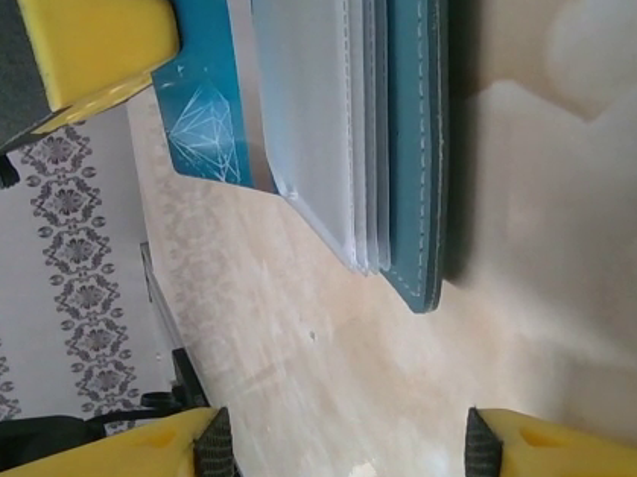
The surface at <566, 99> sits 3 in from the camera.
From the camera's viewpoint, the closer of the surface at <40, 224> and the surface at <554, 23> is the surface at <554, 23>.
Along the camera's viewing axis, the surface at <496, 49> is 3 in out.
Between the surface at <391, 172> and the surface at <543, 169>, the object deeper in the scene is the surface at <391, 172>.
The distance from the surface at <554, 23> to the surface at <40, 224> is 27 in.
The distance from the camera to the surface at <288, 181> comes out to 6 in.
